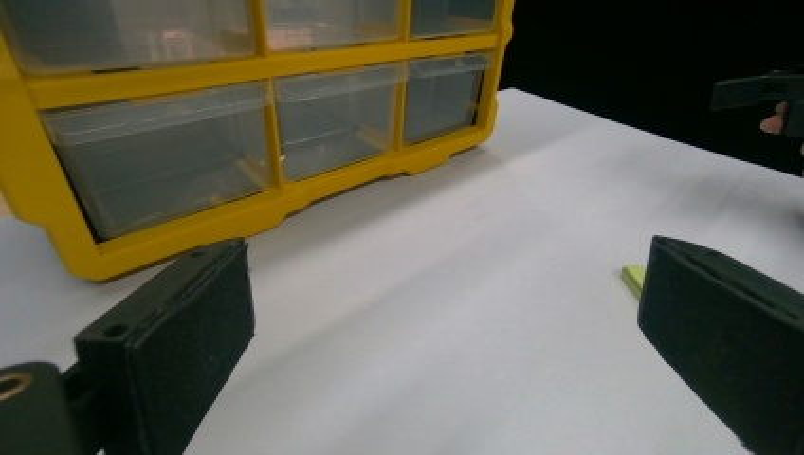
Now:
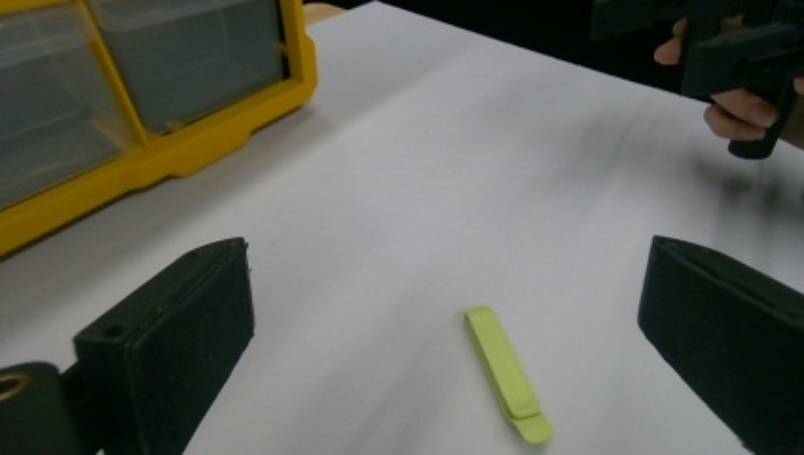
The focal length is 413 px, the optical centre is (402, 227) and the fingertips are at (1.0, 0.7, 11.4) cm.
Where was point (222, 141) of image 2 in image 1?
[435, 157]
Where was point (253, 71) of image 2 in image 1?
[449, 119]
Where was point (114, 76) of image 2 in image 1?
[401, 103]
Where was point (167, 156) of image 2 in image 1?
[408, 158]
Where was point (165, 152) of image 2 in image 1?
[408, 156]
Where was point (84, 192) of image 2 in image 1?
[363, 170]
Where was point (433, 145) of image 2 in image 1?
[577, 179]
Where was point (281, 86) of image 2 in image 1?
[470, 129]
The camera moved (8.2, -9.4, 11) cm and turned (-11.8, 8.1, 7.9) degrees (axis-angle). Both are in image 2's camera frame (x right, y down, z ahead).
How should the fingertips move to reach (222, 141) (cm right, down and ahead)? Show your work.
In image 1: (435, 157)
Lens distortion: small
Corrected for the turn = (435, 157) rotated by (11.8, -8.1, -7.9) degrees = (360, 65)
Disparity in x = 360 − 222 = 138 px
Pixels from centre = 360 − 402 = -42 px
Depth = (focal length × move right − pixels from centre × move ahead) / disparity = (413 × 8.2 − (-42) × 11) / 138 = (3386.6 − (-462)) / 138 = 3848.6 / 138 = 27.9 cm
Right of the camera = (x − centre x) × depth / focal length = (222 − 402) × 27.9 / 413 = -12.2 cm
Down from the camera = (y − centre y) × depth / focal length = (141 − 227) × 27.9 / 413 = -5.8 cm
From the fingertips = (right, down, depth) − fingertips = (-12.2, -5.8, 27.9) − (1.0, 0.7, 11.4) = (-13.2, -6.5, 16.5) cm
Between the fingers? no
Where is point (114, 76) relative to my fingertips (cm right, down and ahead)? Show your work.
In image 1: (401, 103)
Lens distortion: small
Corrected for the turn = (401, 103) rotated by (11.8, -8.1, -7.9) degrees = (314, 6)
Disparity in x = 314 − 114 = 200 px
Pixels from centre = 314 − 402 = -88 px
Depth = (focal length × move right − pixels from centre × move ahead) / disparity = (413 × 8.2 − (-88) × 11) / 200 = (3386.6 − (-968)) / 200 = 4354.6 / 200 = 21.8 cm
Right of the camera ≈ -15.4 cm
Down from the camera ≈ -8.1 cm
From the fingertips = (right, down, depth) − fingertips = (-15.4, -8.1, 21.8) − (1.0, 0.7, 11.4) = (-16.4, -8.8, 10.4) cm
Between the fingers? no
